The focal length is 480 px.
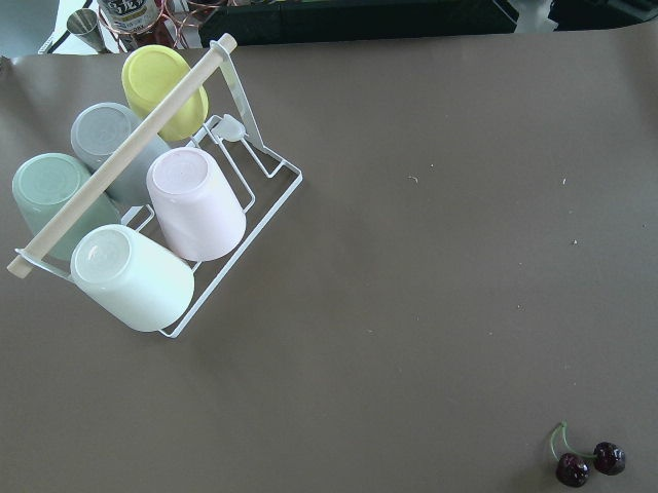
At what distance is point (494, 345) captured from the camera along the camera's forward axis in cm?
48.5

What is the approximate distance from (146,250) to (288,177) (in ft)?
0.709

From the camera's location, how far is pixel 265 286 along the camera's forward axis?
511mm

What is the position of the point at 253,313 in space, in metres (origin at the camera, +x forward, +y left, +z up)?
(0.503, 0.080, -0.068)

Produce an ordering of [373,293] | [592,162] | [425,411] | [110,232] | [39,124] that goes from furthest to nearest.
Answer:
1. [39,124]
2. [592,162]
3. [373,293]
4. [425,411]
5. [110,232]

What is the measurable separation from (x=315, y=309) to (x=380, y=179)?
166 mm

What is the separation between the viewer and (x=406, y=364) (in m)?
0.482

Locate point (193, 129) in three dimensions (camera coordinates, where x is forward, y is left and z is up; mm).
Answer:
(481, 136, 120)

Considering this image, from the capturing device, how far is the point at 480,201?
0.530 metres

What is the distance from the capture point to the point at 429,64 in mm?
583

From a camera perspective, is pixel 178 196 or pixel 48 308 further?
pixel 48 308

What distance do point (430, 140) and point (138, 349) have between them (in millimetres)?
395

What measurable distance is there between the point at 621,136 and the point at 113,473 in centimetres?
65.1

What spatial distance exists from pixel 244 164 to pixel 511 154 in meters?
0.306

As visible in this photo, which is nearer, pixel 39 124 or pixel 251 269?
pixel 251 269

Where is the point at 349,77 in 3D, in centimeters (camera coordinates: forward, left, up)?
(58.1, -2.4, 20.9)

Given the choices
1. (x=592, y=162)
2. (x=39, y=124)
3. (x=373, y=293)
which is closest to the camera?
(x=373, y=293)

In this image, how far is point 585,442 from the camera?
456 millimetres

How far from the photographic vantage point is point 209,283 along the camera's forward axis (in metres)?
0.513

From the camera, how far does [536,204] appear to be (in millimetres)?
526

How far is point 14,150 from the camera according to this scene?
0.567 m

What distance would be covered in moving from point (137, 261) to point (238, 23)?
1.155ft

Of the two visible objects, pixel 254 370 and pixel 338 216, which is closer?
pixel 254 370
